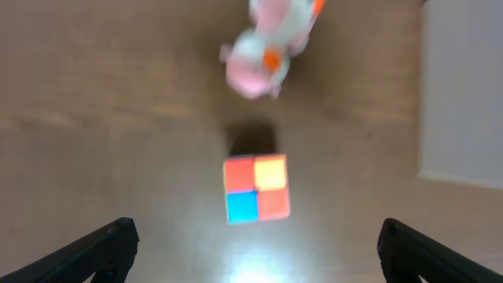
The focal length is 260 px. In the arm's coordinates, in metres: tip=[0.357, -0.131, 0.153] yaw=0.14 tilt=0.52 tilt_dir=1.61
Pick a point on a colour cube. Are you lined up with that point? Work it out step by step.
Colour cube: at (255, 178)
Going straight down, the gripper lands at: (244, 192)
Error right in the image ~ 0.009 m
Error up in the image ~ 0.012 m
Image right, in the arm's axes = (cos(yaw), sin(yaw)) = (cos(0.14), sin(0.14)) = (0.990, 0.140)
Image up, in the arm's axes = (-sin(yaw), cos(yaw)) = (-0.140, 0.990)
Move = error right * image right + error up * image up = 0.009 * (0.990, 0.140) + 0.012 * (-0.140, 0.990) = (0.007, 0.013) m
New position = tip + move = (0.357, -0.131) + (0.007, 0.013) = (0.364, -0.118) m
Distance to move = sqrt(0.007**2 + 0.013**2) = 0.015 m
Lined up (within 0.02 m)? 0.015 < 0.02, so yes
